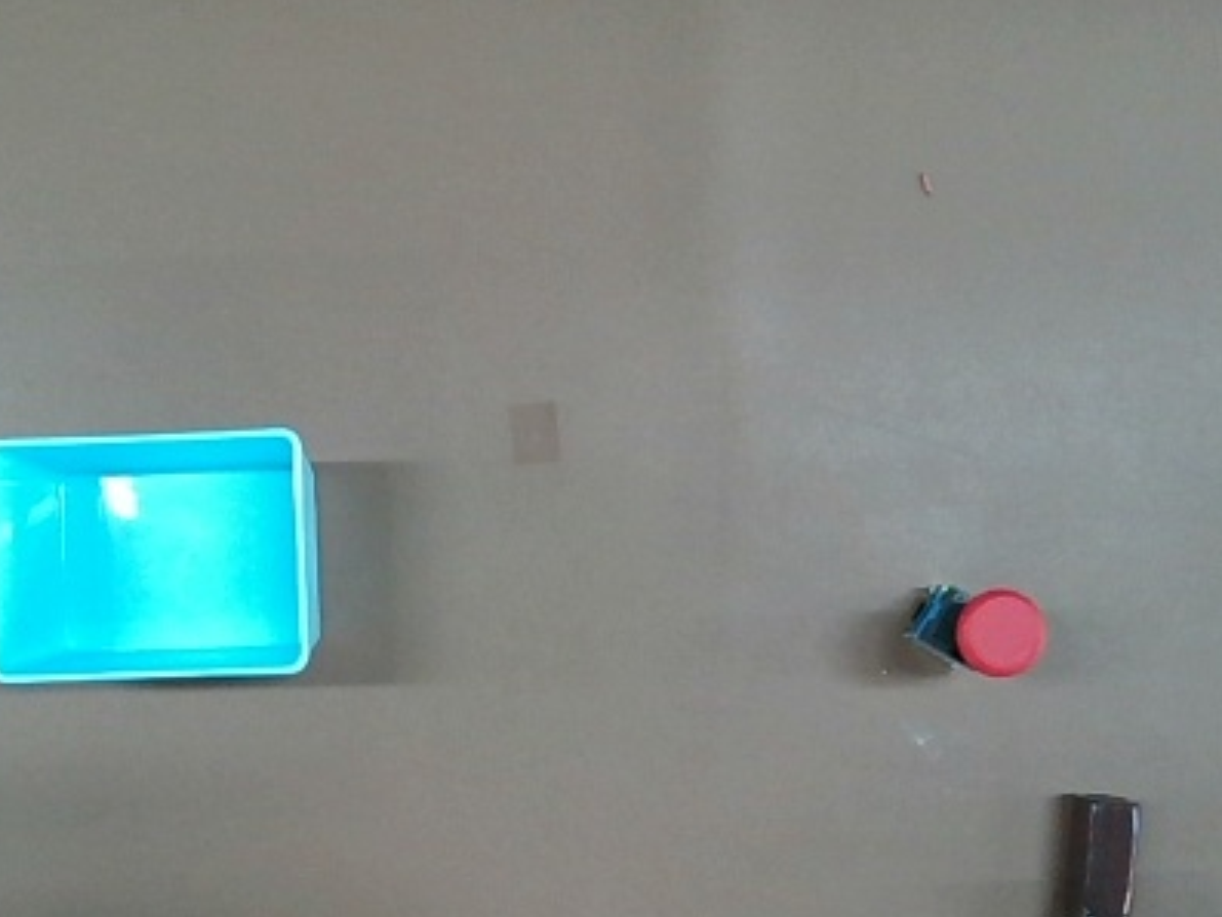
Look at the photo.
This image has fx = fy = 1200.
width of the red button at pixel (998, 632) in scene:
1.6in
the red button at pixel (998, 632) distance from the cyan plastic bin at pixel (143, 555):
16.1in
